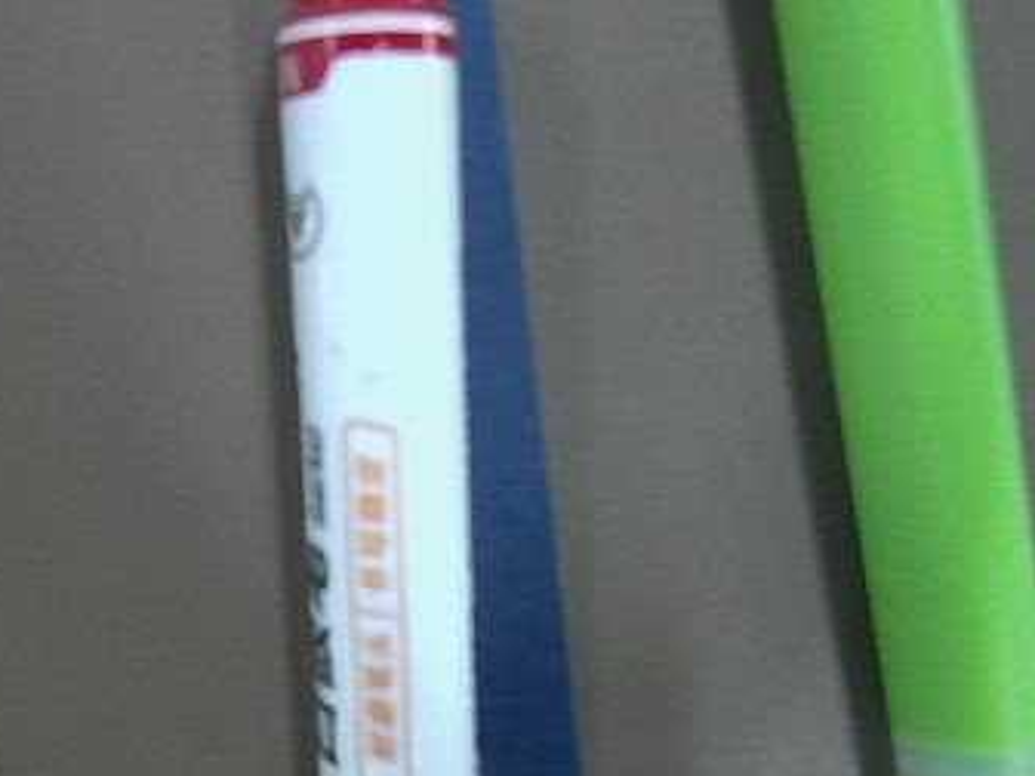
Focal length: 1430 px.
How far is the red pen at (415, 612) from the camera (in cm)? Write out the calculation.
Actual span ≈ 1.5 cm
Endpoints: (310, 616), (473, 611)
Apparent span = sqrt((473 - 310)^2 + (616 - 611)^2) = 163 px
Distance from the camera = focal length * actual span / apparent span = 1430 * 1.5 / 163 = 13.2 cm
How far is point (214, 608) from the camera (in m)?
0.14
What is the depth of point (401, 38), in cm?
12.0
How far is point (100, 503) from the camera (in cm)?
14.2
